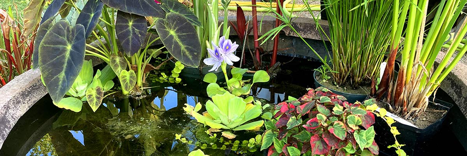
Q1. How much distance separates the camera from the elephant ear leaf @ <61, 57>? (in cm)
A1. 149.6

